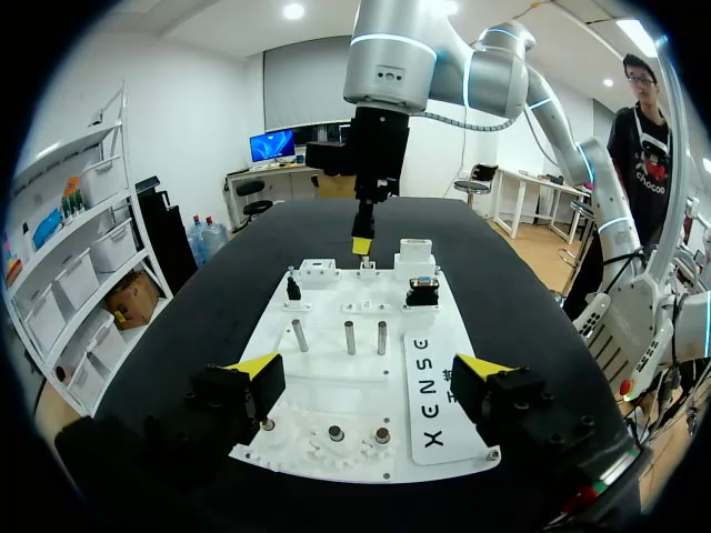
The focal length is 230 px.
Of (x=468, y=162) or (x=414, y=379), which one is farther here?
(x=468, y=162)

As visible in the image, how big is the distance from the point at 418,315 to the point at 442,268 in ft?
0.439

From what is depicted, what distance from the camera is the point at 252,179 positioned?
242.9 cm

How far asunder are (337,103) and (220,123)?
4.989 ft

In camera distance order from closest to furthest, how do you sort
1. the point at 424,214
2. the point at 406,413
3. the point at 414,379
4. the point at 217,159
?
1. the point at 406,413
2. the point at 414,379
3. the point at 424,214
4. the point at 217,159

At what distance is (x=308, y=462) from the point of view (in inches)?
5.06

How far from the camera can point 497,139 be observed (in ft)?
6.972

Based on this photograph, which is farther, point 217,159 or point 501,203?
point 501,203

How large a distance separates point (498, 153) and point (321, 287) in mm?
2832

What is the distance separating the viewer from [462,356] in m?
0.098

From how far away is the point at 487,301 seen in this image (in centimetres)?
30.0

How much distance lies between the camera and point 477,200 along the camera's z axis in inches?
105.72

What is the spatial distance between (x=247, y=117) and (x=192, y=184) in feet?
4.352

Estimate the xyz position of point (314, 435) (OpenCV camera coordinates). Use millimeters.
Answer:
(-40, 127, 146)

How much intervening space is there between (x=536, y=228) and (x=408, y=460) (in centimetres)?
358.0

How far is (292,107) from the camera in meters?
2.543

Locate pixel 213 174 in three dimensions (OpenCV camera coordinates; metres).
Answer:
(-1.654, -1.048, 1.988)

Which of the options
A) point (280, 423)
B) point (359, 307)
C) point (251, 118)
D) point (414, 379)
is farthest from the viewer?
point (251, 118)

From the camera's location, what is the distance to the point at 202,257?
5.422 ft

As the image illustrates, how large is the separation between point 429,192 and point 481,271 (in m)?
2.904

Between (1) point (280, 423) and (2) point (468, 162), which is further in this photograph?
(2) point (468, 162)

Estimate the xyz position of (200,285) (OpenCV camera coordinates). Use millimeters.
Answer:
(-308, 27, 355)

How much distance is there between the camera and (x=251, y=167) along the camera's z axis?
258.2cm
